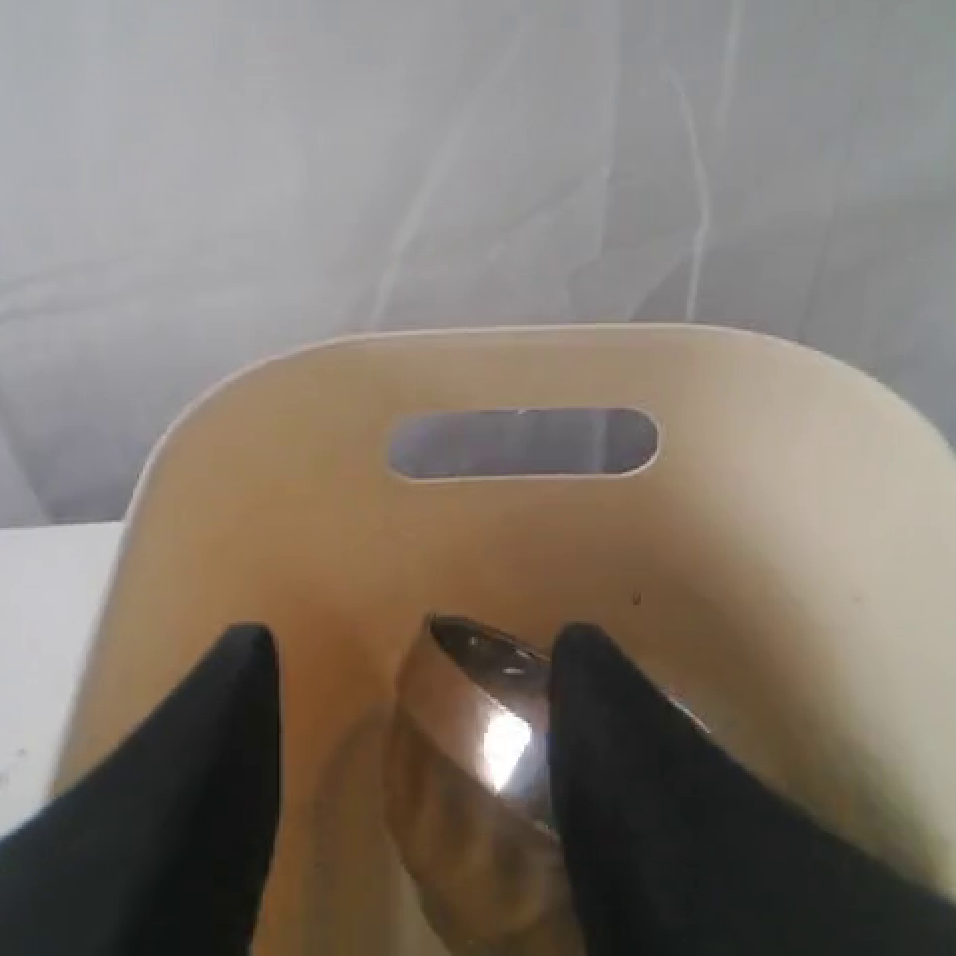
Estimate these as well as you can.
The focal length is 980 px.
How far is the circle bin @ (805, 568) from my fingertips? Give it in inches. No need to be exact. 7 inches
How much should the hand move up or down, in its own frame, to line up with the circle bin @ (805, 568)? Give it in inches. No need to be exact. down: 2 inches
